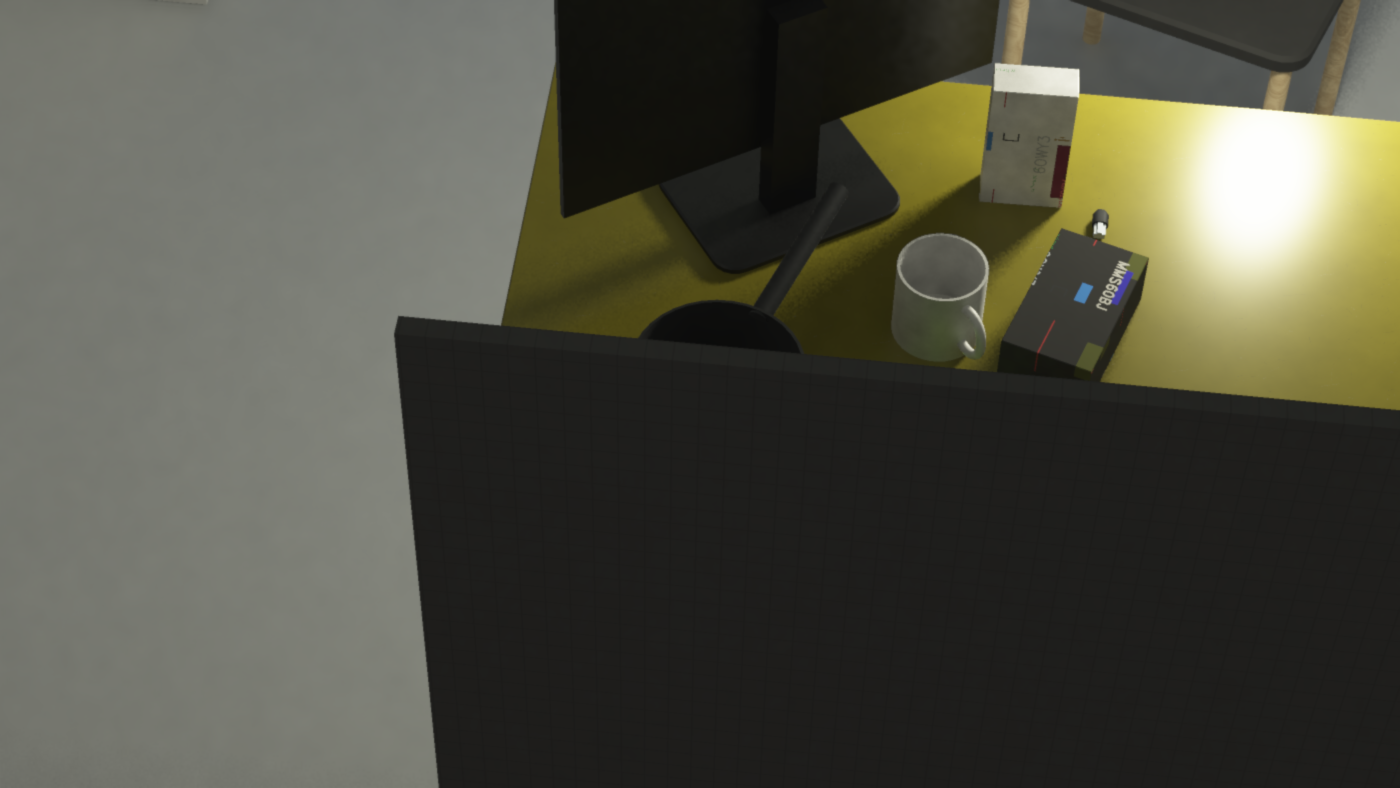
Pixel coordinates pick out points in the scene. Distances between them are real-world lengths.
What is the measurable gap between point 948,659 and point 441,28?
219.1 cm

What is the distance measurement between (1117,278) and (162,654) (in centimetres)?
149.3

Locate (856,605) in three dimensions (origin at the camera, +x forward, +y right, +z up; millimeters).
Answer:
(2631, 140, -189)

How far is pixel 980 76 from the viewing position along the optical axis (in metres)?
4.562

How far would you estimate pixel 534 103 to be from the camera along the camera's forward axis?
4509mm

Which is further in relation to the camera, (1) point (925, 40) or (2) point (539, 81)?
(2) point (539, 81)

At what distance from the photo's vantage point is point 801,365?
7.877 ft

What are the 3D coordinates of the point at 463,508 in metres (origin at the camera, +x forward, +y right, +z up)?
(2.587, -0.207, -0.100)

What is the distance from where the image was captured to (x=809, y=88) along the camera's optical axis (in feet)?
9.771

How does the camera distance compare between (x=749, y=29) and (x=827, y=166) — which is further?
(x=827, y=166)

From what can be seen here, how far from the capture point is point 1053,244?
299.7 cm

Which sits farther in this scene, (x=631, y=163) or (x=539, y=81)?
(x=539, y=81)

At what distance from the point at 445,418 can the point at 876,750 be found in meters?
0.588

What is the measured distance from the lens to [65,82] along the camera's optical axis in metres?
4.524

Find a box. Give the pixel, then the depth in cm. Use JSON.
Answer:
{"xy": [1028, 135], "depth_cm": 304.2}

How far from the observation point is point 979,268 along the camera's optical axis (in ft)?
9.728

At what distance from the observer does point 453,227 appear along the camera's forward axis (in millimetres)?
4340

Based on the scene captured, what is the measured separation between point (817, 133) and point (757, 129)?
6.3 centimetres
